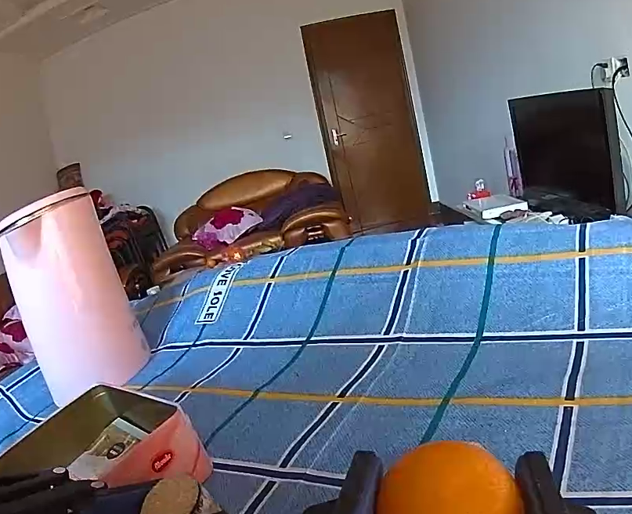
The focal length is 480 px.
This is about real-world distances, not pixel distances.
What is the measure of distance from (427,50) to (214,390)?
3895mm

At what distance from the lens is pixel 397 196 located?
14.917 ft

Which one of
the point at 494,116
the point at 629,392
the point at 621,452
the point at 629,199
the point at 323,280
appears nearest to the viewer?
the point at 621,452

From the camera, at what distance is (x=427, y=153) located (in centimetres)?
447.6

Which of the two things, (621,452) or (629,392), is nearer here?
(621,452)

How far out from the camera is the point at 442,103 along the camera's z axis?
3.670 m

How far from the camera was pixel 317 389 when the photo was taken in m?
0.346

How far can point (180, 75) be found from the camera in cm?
416.2

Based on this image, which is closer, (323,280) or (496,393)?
(496,393)

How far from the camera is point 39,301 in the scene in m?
0.453

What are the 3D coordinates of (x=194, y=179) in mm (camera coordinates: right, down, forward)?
(-1144, -735, 4350)

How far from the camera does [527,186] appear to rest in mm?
2036

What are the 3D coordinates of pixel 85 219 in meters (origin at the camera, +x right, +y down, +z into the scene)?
(-0.254, -0.049, 0.484)

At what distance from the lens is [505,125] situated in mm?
2543

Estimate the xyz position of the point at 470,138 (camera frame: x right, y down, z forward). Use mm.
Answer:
(1045, -867, 3231)

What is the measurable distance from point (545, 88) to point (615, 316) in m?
2.034

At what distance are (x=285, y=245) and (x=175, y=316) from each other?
9.115ft

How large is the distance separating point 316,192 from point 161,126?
1711mm

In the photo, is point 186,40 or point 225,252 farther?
point 186,40

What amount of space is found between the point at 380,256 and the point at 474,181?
3.144 meters

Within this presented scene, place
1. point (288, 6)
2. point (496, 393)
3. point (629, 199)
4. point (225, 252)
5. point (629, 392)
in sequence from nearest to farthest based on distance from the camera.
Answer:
point (629, 392) < point (496, 393) < point (629, 199) < point (225, 252) < point (288, 6)

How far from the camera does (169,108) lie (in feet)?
13.837

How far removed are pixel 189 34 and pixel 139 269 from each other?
217.0cm
